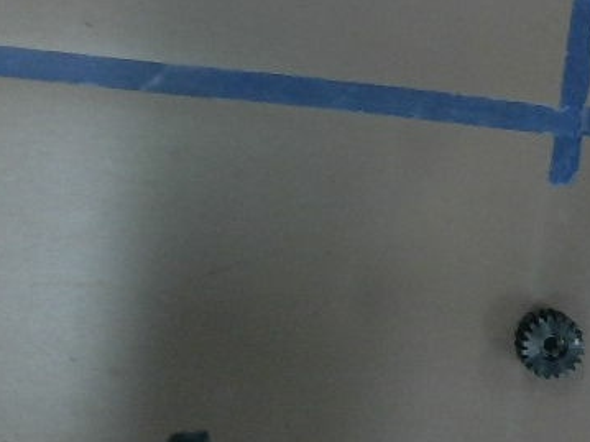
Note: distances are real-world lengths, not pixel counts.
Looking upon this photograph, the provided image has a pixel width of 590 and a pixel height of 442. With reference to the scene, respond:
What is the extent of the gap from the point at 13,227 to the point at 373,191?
4.71 inches

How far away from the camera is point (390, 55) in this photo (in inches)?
9.84

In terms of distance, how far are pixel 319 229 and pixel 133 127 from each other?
0.230 ft

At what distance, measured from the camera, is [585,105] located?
9.72 inches

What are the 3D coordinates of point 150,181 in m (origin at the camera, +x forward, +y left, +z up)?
(0.260, 0.048, 0.013)

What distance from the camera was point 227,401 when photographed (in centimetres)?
26.6

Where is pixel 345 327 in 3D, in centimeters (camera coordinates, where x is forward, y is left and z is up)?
(26.1, -1.7, -3.6)

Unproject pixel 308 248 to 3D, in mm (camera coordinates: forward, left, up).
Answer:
(259, -5, -9)

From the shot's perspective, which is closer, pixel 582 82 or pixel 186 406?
pixel 582 82

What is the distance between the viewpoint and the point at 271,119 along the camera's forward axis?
0.836ft

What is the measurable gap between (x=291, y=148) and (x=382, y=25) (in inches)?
2.01

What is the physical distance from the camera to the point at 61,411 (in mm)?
270

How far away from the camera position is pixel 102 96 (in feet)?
0.846

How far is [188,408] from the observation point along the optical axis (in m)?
0.267

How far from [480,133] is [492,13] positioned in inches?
1.59

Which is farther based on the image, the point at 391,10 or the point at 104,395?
the point at 104,395

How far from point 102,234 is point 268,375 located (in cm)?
7.3

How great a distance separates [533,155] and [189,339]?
0.131 m

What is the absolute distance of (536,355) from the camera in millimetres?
251

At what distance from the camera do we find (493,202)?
25.3 cm
